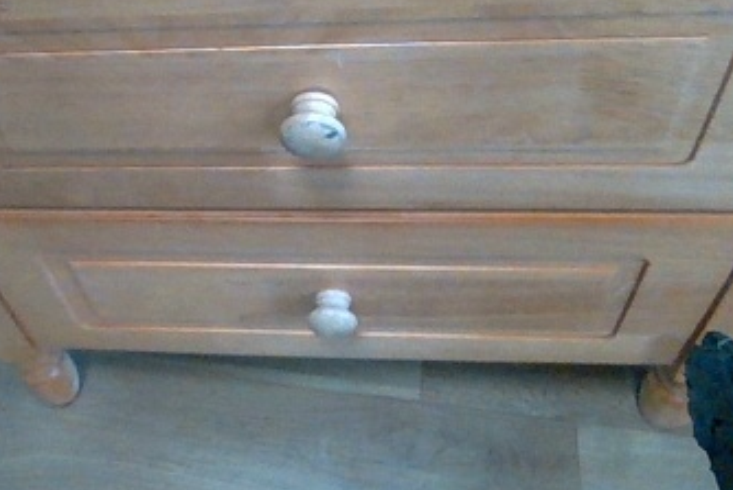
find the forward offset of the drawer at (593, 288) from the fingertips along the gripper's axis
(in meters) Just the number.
0.258
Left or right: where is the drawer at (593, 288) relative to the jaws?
right
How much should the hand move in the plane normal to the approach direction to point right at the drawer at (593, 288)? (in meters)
0.162 to the right; 0.196 down
